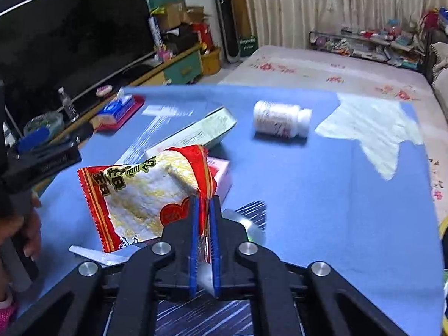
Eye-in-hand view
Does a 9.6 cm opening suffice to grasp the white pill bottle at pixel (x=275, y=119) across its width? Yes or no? Yes
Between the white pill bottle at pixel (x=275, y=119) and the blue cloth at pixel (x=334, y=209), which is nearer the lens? The blue cloth
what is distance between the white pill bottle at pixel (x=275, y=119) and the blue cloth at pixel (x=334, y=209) 15.3 cm
